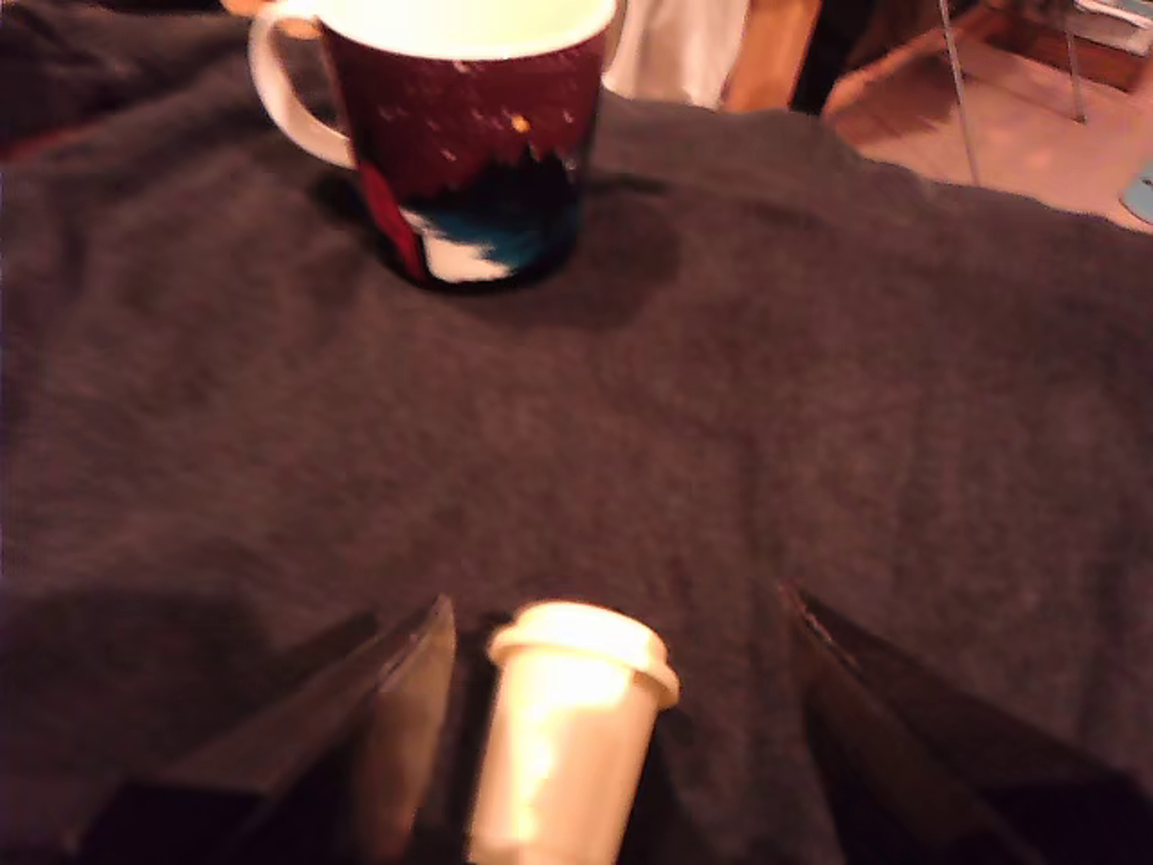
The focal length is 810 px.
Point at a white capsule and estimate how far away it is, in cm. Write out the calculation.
Position in the image: (562, 739)
Edge pixels: (488, 729), (648, 745)
Size in pixels = √((648 − 488)² + (745 − 729)²) = 161 px
Actual size ≈ 2.9 cm
Distance from the camera = focal length × actual size ÷ size in pixels = 810 × 2.9 ÷ 161 = 14.6 cm
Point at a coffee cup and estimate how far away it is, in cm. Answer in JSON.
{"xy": [467, 154], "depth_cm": 22.0}
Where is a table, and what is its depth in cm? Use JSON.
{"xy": [865, 415], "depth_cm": 22.9}
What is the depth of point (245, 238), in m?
0.266
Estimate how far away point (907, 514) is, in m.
0.207
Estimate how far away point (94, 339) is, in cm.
23.1
